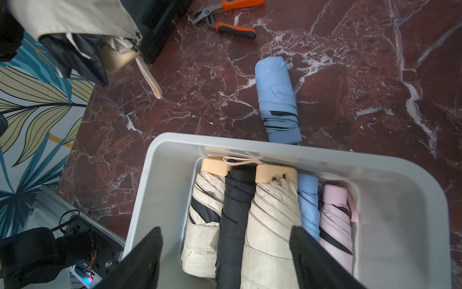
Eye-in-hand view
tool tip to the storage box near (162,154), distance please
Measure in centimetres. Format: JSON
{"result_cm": 16.6}
